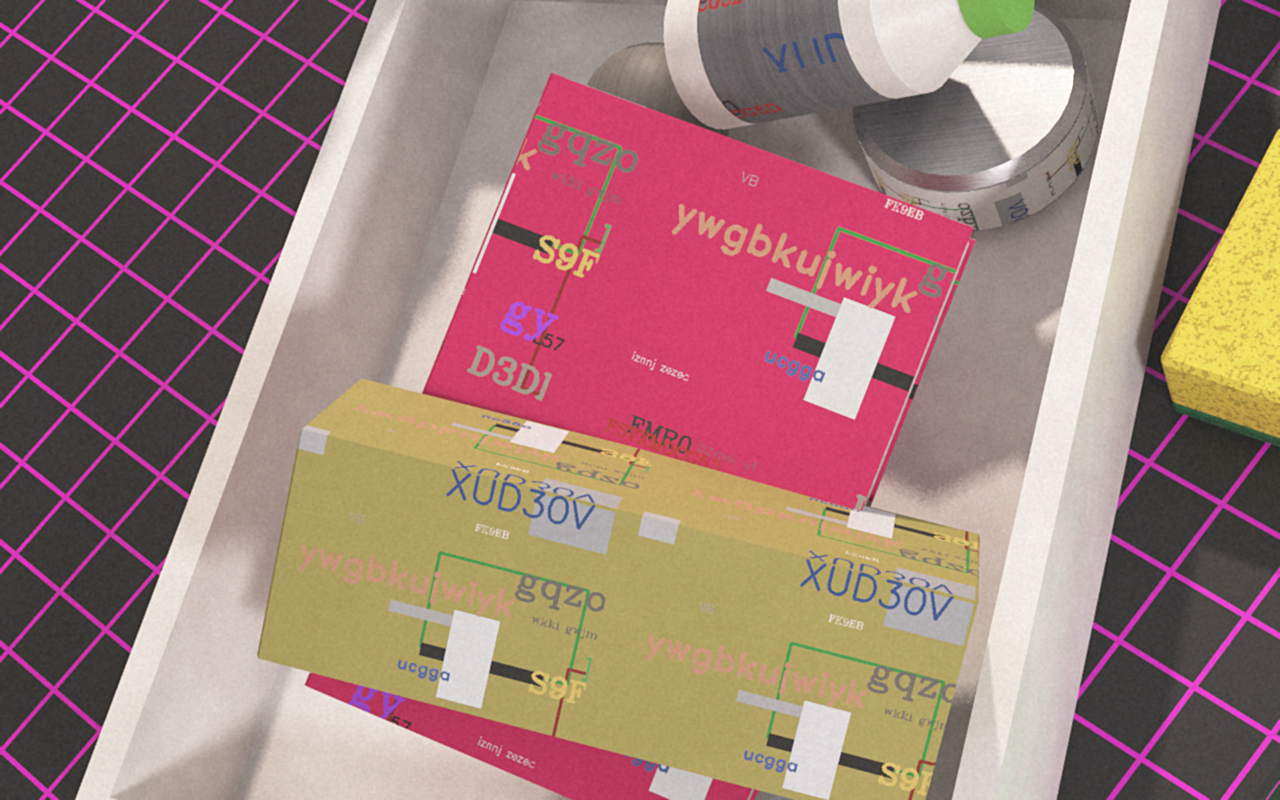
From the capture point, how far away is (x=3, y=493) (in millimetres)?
980

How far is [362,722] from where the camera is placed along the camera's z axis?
2.870 feet

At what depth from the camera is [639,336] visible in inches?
30.88

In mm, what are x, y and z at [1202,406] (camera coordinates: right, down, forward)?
(187, 2, 822)

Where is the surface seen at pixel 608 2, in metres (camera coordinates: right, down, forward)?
(-0.013, -0.161, 1.000)

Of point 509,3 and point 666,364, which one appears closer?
point 666,364

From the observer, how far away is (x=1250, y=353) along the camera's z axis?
79.9cm

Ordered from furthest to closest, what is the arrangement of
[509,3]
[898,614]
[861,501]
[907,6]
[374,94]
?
[509,3] > [374,94] > [907,6] > [861,501] > [898,614]

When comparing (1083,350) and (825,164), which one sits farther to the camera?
(825,164)

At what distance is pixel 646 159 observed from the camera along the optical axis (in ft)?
2.592

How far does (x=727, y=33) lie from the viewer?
869mm

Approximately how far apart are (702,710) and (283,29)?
0.448 m

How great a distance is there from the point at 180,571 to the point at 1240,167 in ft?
1.302

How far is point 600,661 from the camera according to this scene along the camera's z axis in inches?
28.52

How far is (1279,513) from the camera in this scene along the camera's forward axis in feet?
2.653

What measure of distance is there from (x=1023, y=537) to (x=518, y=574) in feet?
0.508

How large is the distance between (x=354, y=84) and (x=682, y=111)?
0.410ft
